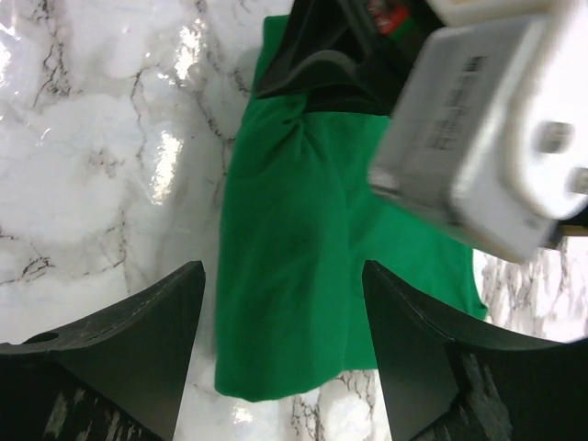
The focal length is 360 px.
Please tell me the depth of the point at 545,206 as seen from the camera. Tell me briefly. The point at 545,206 is at a depth of 6.9 centimeters.
Which is further off, the point at 421,248 or the point at 327,29? Answer in a sentence. Depth comparison of the point at 421,248 and the point at 327,29: the farther is the point at 421,248.
What is the true 3D distance from the point at 545,206 to the point at 529,156? Answer in a sentence. A string stretched from the point at 545,206 to the point at 529,156 would measure 1.2 centimeters.
closest to cam between the point at 342,338 and the point at 78,397? Answer in a sentence. Of the point at 342,338 and the point at 78,397, nearest the camera position is the point at 78,397.
depth from camera for the point at 529,156
Answer in a sentence. Seen from the camera, the point at 529,156 lies at a depth of 6.3 centimeters.
How far off is the point at 87,254 from whoever took this picture? Answer in a sentence. Looking through the camera, the point at 87,254 is about 18.4 centimeters away.
